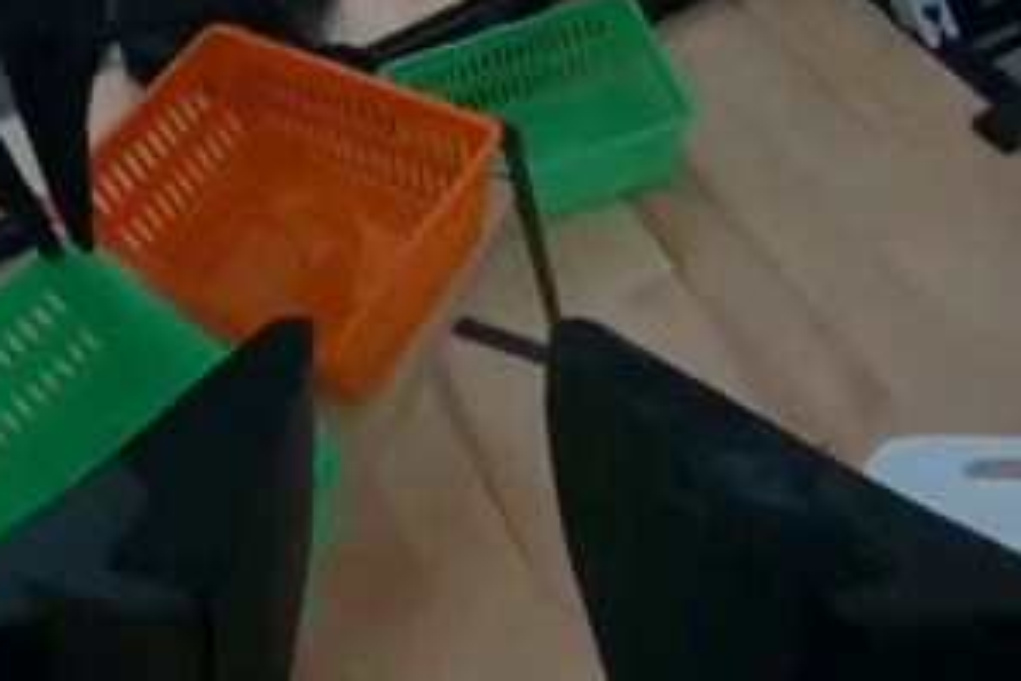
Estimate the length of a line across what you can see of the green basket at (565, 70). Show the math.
Actual size: about 11.7 cm
Opposite edges: (516, 21), (577, 207)
Apparent size = sqrt((577 - 516)^2 + (207 - 21)^2) = 196 px
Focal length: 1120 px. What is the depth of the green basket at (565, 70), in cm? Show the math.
Depth = focal length * actual size / apparent size = 1120 * 11.7 / 196 = 66.9 cm
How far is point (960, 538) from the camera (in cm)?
6.5
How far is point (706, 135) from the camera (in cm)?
63.7
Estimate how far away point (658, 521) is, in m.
0.08
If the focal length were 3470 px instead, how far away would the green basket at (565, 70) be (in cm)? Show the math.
Depth = focal length * actual size / apparent size = 3470 * 11.7 / 196 = 207.1 cm
